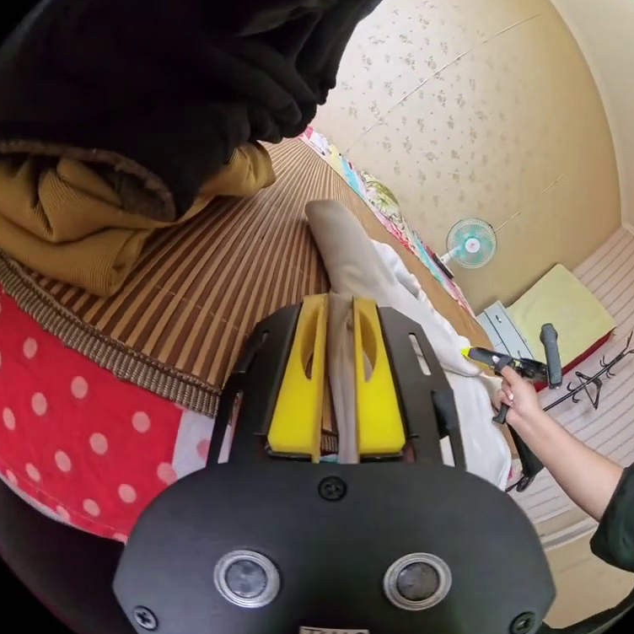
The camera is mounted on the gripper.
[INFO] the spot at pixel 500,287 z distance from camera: 124.6 in
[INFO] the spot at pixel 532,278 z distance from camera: 116.2 in
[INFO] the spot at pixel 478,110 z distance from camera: 63.3 in
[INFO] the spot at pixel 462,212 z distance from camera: 97.0 in
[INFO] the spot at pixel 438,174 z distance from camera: 86.8 in
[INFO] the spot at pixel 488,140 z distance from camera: 70.9 in
